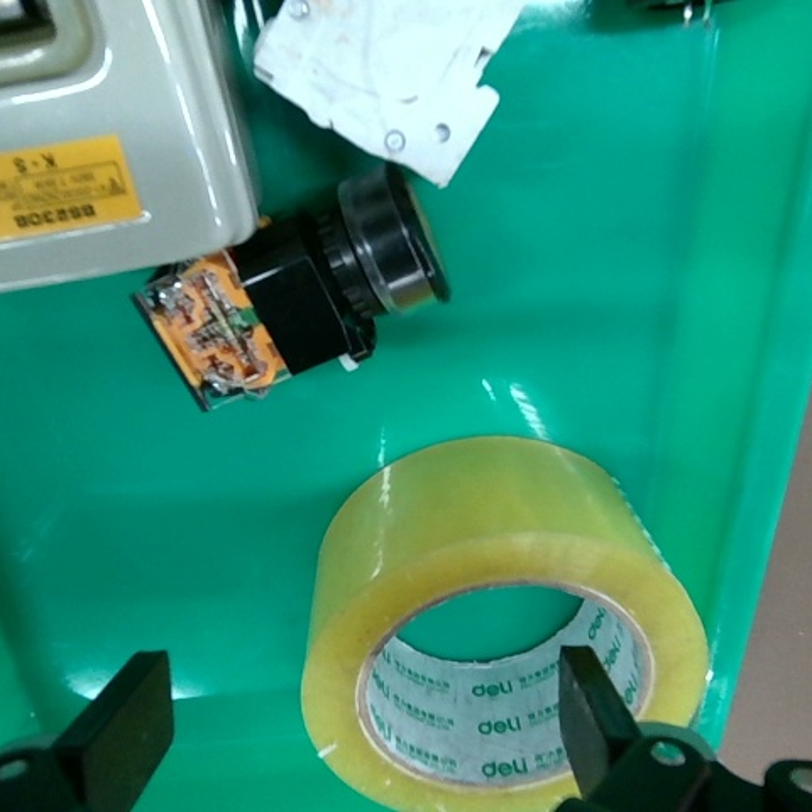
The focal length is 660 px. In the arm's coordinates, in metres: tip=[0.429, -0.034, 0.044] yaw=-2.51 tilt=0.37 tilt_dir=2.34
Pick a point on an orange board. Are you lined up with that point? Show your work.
Orange board: pixel (215, 329)
Spot straight below the gripper: (368, 647)
Error right in the picture ~ -0.032 m
Error up in the picture ~ 0.080 m
Picture right, in the arm's axes = (cos(yaw), sin(yaw)) = (cos(-2.51), sin(-2.51)) = (-0.807, -0.590)
Picture up, in the arm's axes = (-sin(yaw), cos(yaw)) = (0.590, -0.807)
Move = error right * picture right + error up * picture up = -0.032 * (-0.807, -0.590) + 0.080 * (0.590, -0.807) = (0.073, -0.046) m
New position = tip + move = (0.429, -0.034) + (0.073, -0.046) = (0.502, -0.080) m
Length of the move = sqrt(0.073**2 + (-0.046)**2) = 0.086 m
Lined up (within 0.02 m)? 0.086 >= 0.02, so no
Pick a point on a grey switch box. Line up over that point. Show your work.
Grey switch box: pixel (51, 127)
Spot straight below the gripper: (368, 647)
Error right in the picture ~ -0.048 m
Error up in the picture ~ 0.124 m
Picture right, in the arm's axes = (cos(yaw), sin(yaw)) = (cos(-2.51), sin(-2.51)) = (-0.807, -0.590)
Picture up, in the arm's axes = (-sin(yaw), cos(yaw)) = (0.590, -0.807)
Move = error right * picture right + error up * picture up = -0.048 * (-0.807, -0.590) + 0.124 * (0.590, -0.807) = (0.112, -0.072) m
New position = tip + move = (0.429, -0.034) + (0.112, -0.072) = (0.541, -0.106) m
Length of the move = sqrt(0.112**2 + (-0.072)**2) = 0.133 m
Lined up before moving (within 0.02 m)? 0.133 >= 0.02, so no
